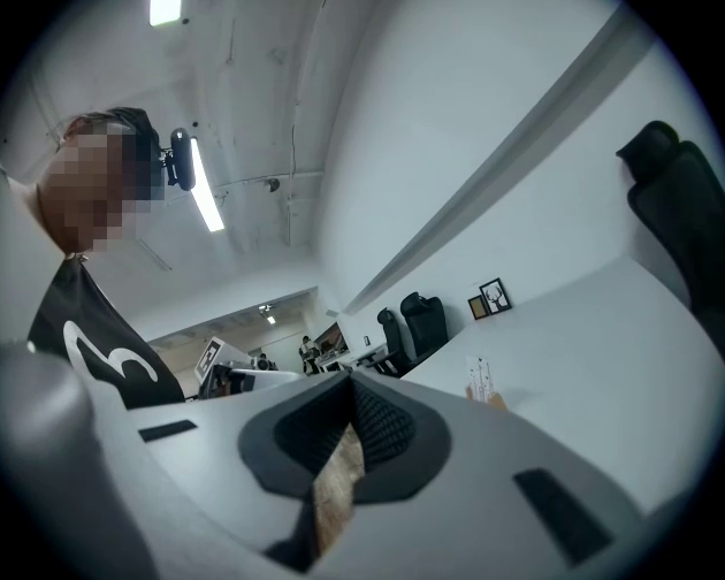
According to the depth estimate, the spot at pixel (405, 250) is 1.36 m from the camera.
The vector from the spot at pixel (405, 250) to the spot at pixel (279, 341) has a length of 4.31 m.
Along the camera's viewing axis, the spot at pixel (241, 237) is 2.47 m out.
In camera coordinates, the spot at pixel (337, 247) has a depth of 2.29 m.
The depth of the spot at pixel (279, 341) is 4.34 m.
